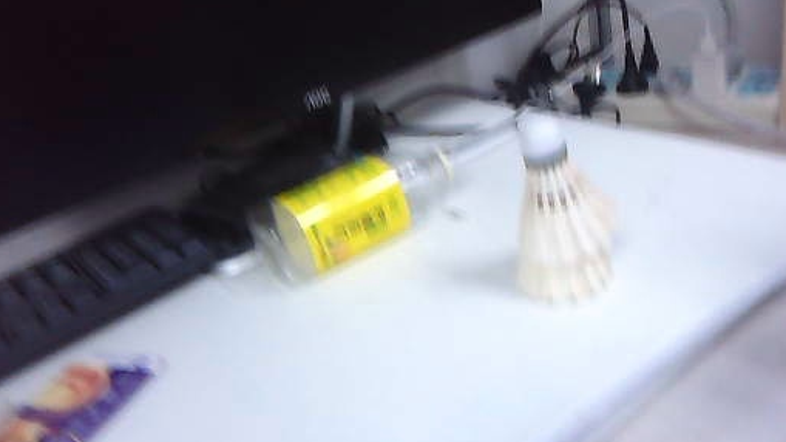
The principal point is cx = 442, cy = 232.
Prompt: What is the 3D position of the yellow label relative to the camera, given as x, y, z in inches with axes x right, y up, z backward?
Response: (-2.5, 0.7, -19.9)

